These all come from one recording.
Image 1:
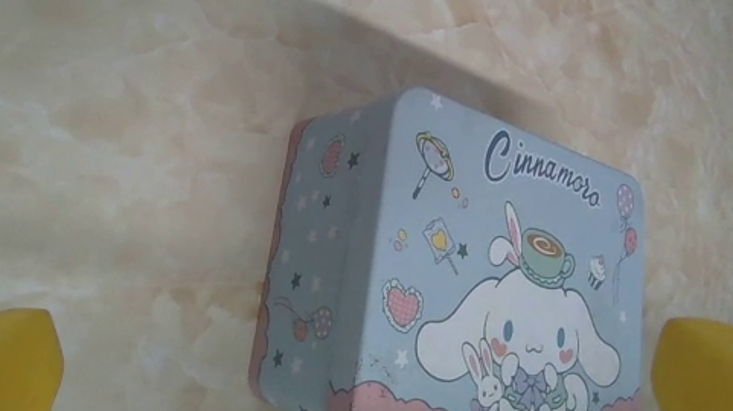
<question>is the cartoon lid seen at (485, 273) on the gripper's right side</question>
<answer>Yep</answer>
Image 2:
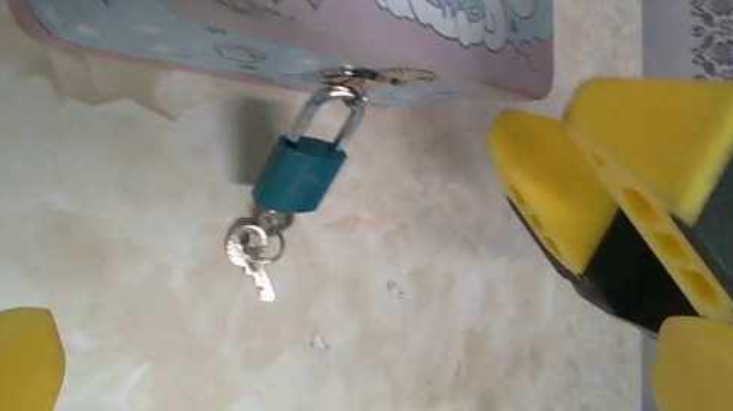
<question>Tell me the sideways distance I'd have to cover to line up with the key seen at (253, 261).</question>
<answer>From here, 0.036m left.</answer>
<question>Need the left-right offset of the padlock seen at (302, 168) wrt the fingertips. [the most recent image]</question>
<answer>That's 0.017m left.</answer>
